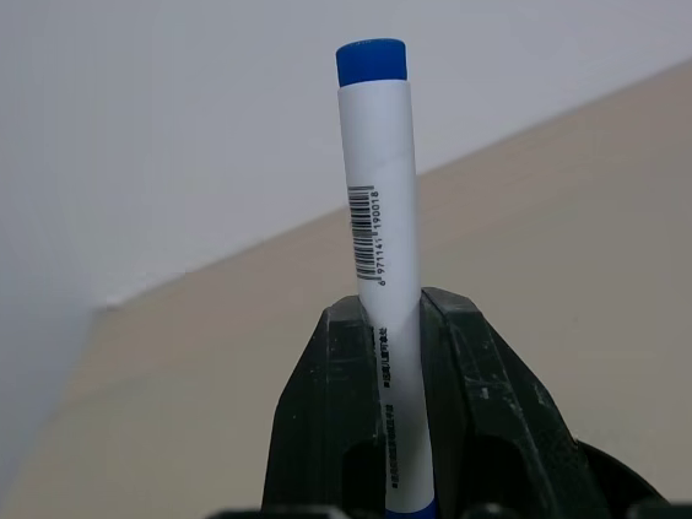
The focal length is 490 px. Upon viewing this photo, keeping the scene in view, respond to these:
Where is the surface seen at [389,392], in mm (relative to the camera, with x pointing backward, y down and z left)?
(-91, 25, -8)

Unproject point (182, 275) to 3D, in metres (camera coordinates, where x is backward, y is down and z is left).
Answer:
(-0.618, 0.021, 0.211)

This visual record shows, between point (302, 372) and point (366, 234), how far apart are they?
2.9 cm

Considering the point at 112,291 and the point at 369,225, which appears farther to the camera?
the point at 112,291

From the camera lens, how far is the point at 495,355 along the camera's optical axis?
2.79 inches

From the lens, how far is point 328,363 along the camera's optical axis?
0.070 meters

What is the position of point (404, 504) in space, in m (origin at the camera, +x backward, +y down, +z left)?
(-0.093, 0.048, -0.011)

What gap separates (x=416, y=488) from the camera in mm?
93

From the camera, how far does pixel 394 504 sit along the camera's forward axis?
9.3 centimetres

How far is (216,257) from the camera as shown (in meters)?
0.636

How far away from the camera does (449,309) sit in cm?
8.1

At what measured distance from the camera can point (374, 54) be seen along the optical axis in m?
0.080

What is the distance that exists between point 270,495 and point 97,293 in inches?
25.58

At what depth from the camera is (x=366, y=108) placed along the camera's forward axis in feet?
0.271

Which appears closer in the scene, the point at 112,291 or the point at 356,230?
the point at 356,230

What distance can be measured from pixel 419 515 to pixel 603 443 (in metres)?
0.206

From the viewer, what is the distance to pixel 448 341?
0.243ft

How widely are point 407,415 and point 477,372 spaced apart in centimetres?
2.9
